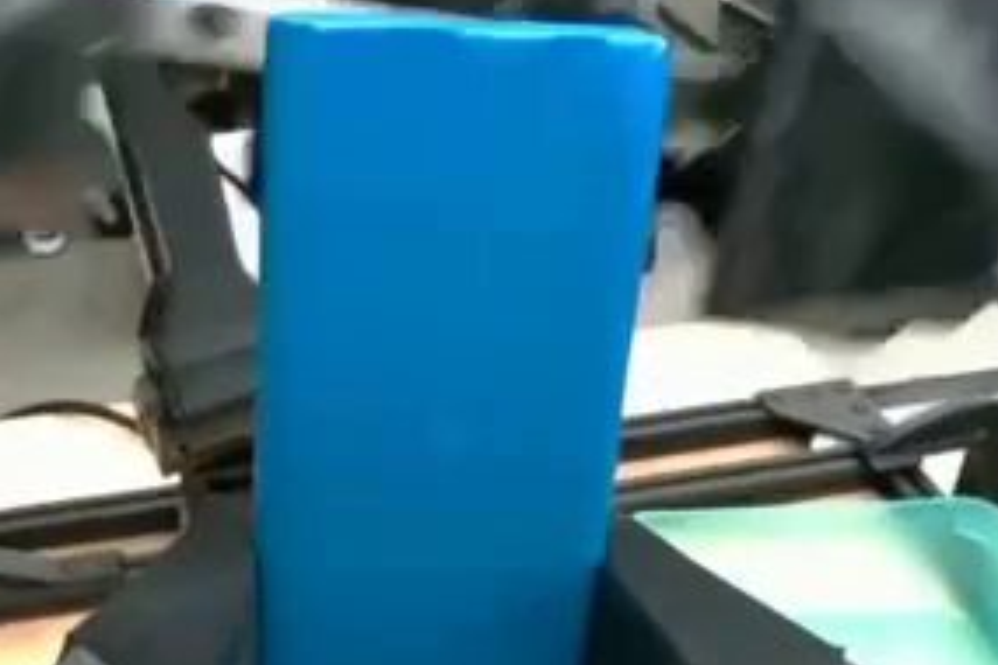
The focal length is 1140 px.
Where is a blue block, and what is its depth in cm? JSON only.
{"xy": [460, 131], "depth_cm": 7.9}
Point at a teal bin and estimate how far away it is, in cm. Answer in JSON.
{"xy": [905, 579], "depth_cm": 58.1}
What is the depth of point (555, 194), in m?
0.080
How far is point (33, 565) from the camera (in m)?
0.611
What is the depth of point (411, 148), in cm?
7.9
